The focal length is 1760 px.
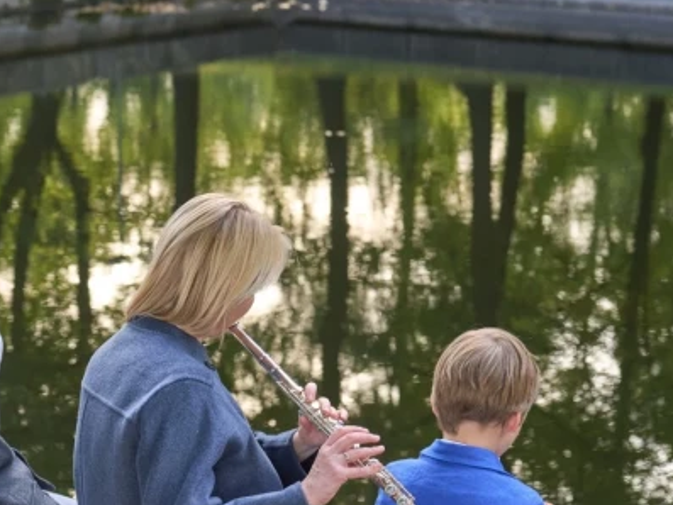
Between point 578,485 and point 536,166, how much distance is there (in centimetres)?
565

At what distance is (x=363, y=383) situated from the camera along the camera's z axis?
7.43m

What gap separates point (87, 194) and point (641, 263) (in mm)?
3468

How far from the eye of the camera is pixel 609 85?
48.6 feet

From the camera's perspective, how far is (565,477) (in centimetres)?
643

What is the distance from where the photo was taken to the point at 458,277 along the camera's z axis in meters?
9.12

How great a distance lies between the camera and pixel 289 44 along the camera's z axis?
16822 millimetres

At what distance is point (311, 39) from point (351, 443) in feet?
46.6

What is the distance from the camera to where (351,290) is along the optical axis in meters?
8.80

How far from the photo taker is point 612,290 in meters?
8.96

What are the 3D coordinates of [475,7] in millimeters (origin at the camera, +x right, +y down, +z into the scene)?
(1525, -2687, 19493)

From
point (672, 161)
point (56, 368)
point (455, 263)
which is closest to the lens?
point (56, 368)

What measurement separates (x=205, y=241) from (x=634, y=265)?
641cm

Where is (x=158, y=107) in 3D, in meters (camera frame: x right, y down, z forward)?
(-1.37, -1.11, 13.58)

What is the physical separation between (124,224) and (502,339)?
687cm

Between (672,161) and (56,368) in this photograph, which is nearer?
(56,368)

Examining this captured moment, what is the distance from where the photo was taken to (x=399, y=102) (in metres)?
14.1

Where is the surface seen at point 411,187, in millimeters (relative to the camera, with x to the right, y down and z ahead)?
(475, -416, 11284)

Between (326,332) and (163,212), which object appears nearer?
(326,332)

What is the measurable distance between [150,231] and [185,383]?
663 cm

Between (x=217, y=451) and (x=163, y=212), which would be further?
(x=163, y=212)

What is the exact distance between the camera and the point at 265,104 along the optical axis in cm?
1387

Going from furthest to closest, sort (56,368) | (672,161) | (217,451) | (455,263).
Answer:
(672,161)
(455,263)
(56,368)
(217,451)
